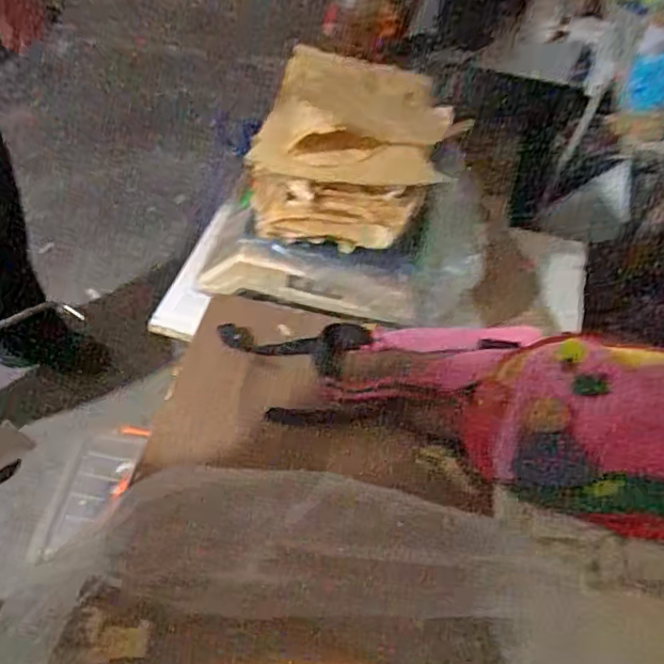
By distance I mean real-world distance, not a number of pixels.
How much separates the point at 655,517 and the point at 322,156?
0.53 meters

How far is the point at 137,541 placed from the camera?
574mm

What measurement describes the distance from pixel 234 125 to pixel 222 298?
0.44m

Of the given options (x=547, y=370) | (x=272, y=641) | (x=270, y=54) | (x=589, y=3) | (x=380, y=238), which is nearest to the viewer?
(x=272, y=641)

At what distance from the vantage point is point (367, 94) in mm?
912

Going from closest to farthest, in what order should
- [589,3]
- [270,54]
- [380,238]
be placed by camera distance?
1. [380,238]
2. [270,54]
3. [589,3]

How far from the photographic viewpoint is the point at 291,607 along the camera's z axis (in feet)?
1.85

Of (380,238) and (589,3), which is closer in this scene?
(380,238)

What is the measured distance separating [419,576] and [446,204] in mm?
445

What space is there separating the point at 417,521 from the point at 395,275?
35.3 cm

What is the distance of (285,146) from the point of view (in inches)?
31.07

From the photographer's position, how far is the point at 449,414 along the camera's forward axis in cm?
73.9

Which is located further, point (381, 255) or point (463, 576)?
point (381, 255)

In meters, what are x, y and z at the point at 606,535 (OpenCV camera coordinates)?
(0.259, 0.195, 0.626)

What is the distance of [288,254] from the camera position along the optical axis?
0.85m

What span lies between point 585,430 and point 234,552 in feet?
1.23

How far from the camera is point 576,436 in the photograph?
2.215ft

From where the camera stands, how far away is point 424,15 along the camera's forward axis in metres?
1.74

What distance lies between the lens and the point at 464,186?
81.2 centimetres

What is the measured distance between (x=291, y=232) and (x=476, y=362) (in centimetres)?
28.2

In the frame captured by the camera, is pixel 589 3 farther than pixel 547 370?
Yes

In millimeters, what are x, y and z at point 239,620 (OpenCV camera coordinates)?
(-85, 268, 557)

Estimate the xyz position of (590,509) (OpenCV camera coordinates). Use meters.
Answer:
(0.250, 0.176, 0.644)
